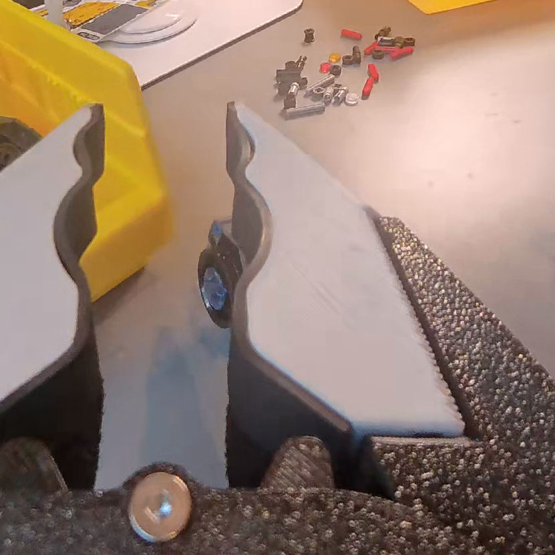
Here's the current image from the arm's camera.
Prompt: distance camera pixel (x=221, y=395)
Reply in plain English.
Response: From the viewpoint of this photo, pixel (x=221, y=395) is 21.4cm away.

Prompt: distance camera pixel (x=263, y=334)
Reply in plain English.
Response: From the viewpoint of this photo, pixel (x=263, y=334) is 7.9cm away.

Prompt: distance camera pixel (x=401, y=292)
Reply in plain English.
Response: From the viewpoint of this photo, pixel (x=401, y=292) is 8.8cm away.

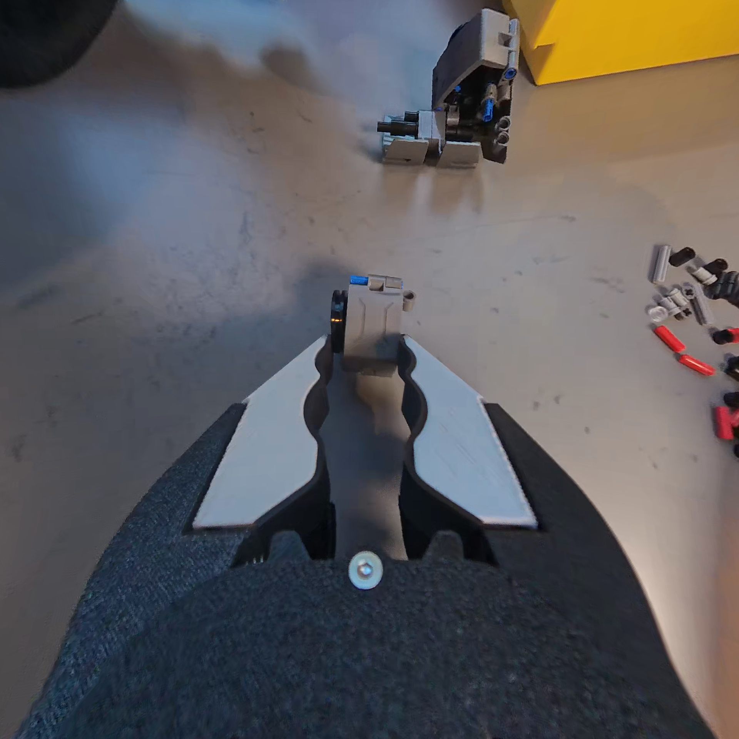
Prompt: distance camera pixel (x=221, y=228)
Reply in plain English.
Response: From the viewpoint of this photo, pixel (x=221, y=228) is 17.9cm away.

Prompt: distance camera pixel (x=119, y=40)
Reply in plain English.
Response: From the viewpoint of this photo, pixel (x=119, y=40) is 20.9cm away.

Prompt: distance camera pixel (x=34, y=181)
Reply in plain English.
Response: From the viewpoint of this photo, pixel (x=34, y=181) is 18.3cm away.

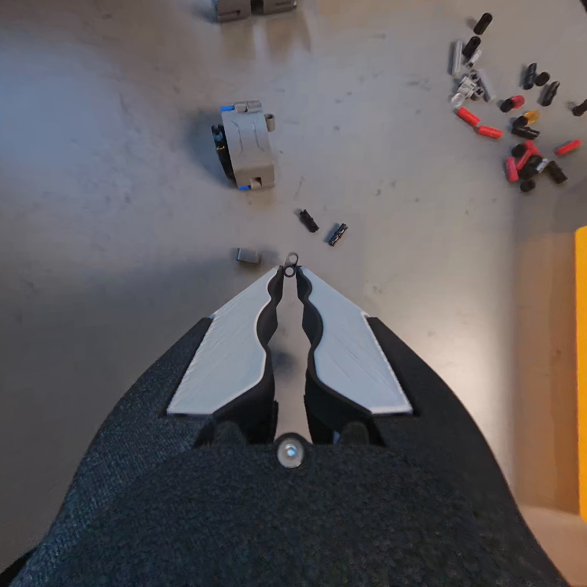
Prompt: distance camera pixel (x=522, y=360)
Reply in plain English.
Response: From the viewpoint of this photo, pixel (x=522, y=360) is 16.4cm away.

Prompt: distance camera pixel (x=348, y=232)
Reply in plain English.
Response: From the viewpoint of this photo, pixel (x=348, y=232) is 16.9cm away.

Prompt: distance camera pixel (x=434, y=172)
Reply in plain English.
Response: From the viewpoint of this photo, pixel (x=434, y=172) is 17.2cm away.

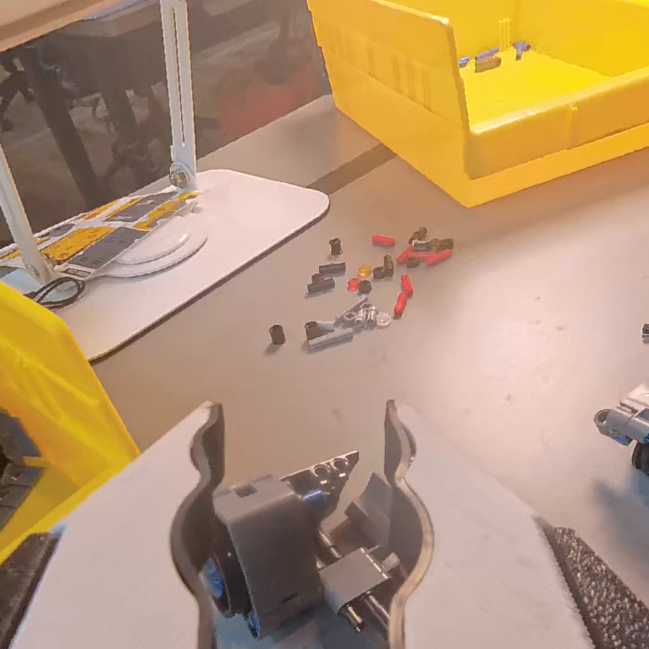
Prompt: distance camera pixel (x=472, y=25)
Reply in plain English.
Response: From the viewpoint of this photo, pixel (x=472, y=25) is 62.7cm away.

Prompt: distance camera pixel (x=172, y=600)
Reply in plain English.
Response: From the viewpoint of this photo, pixel (x=172, y=600) is 7.4cm away.

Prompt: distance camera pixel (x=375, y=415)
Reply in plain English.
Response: From the viewpoint of this photo, pixel (x=375, y=415) is 26.5cm away.

